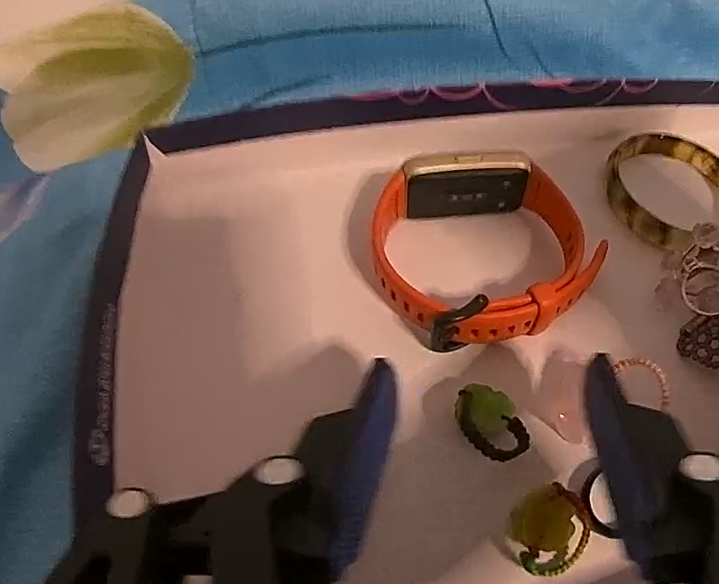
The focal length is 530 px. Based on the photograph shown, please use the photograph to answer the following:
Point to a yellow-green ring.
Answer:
(545,529)

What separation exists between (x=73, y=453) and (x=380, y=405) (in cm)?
7.8

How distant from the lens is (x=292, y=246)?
0.581 feet

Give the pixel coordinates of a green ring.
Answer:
(489, 418)

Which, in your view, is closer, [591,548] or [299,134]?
[591,548]

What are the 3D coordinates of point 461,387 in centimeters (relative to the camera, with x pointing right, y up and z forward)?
(2.8, -2.7, 14.5)

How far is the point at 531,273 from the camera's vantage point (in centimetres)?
16.4

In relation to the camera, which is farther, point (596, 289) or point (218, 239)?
point (218, 239)

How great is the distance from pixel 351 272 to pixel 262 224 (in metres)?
0.039

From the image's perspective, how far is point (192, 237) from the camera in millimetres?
182

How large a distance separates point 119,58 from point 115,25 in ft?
0.056

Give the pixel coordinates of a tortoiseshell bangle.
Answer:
(676, 192)

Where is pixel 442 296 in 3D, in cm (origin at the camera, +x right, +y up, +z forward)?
(2.6, -0.1, 16.2)

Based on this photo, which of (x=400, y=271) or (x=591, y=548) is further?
(x=400, y=271)

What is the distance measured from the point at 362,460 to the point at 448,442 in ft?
0.175

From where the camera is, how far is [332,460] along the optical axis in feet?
0.285

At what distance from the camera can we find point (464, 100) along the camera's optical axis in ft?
0.598

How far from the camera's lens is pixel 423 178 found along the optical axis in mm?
163

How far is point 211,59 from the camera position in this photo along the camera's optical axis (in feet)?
0.764

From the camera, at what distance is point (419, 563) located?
120mm

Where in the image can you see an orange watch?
[476, 241]

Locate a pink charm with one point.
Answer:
[561,394]
